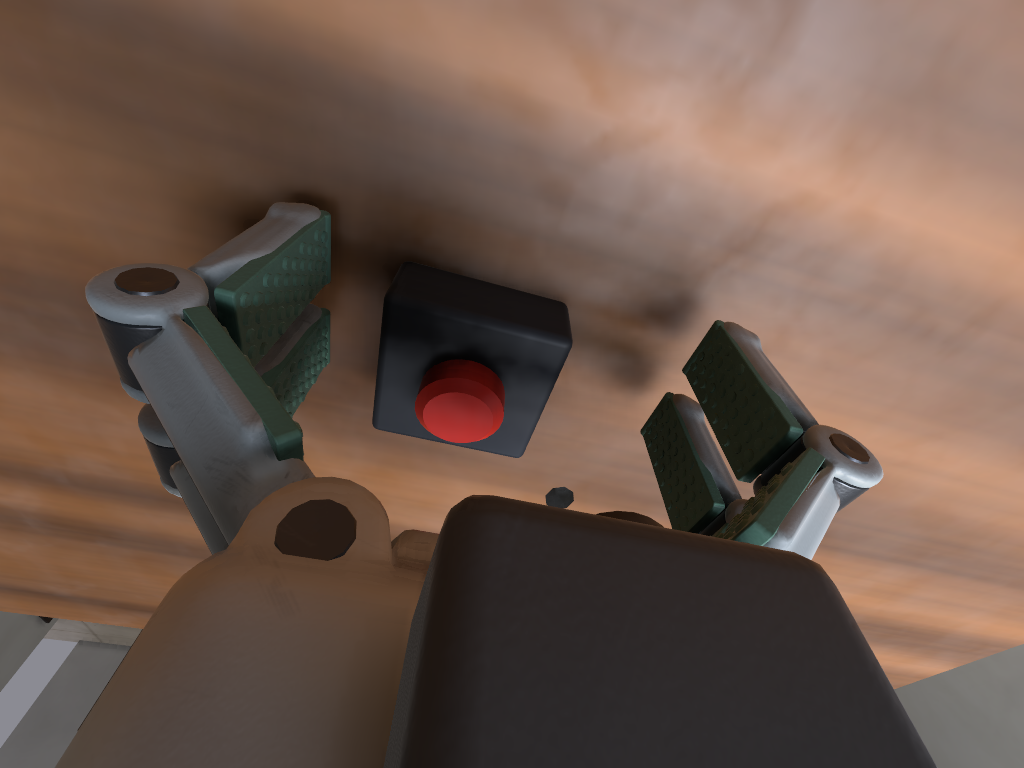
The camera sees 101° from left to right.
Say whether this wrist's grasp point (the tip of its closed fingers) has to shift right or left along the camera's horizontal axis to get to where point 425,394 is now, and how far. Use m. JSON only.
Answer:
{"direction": "left", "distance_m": 0.026}

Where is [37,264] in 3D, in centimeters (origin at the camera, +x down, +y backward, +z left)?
(-4.1, -14.5, 16.1)

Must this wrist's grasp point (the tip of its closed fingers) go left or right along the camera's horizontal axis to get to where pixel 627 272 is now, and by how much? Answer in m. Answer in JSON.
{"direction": "right", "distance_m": 0.038}

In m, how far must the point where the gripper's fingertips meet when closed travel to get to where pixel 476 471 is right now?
0.095

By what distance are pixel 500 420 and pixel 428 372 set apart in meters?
0.027

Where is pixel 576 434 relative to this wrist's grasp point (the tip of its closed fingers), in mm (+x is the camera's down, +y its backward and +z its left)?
(36, -55, -29)

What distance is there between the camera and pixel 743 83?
0.353 feet

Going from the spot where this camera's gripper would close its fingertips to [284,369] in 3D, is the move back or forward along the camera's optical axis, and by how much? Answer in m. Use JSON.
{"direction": "back", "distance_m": 0.029}

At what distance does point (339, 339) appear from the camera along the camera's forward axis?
16.1 centimetres

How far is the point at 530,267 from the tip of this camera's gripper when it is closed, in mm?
26

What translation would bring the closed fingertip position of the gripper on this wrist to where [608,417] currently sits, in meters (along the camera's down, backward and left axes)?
(0.028, -0.048, -0.041)

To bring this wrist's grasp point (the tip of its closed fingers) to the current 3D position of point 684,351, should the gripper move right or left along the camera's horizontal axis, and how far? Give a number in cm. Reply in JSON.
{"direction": "right", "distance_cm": 6.5}

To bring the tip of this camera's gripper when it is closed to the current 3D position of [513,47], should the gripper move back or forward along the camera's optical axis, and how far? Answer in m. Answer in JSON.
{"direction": "back", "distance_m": 0.031}

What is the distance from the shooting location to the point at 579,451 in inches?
7.79

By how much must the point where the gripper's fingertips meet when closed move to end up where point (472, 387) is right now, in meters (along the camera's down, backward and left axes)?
(0.015, 0.010, 0.012)

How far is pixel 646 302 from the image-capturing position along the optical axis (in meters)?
0.148

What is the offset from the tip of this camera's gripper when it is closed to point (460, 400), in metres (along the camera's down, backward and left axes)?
(0.019, 0.009, 0.016)

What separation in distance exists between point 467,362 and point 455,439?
0.085 ft

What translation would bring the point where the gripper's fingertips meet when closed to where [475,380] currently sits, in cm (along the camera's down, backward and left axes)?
(1.3, 0.9, 1.1)

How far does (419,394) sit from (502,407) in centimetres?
2.6
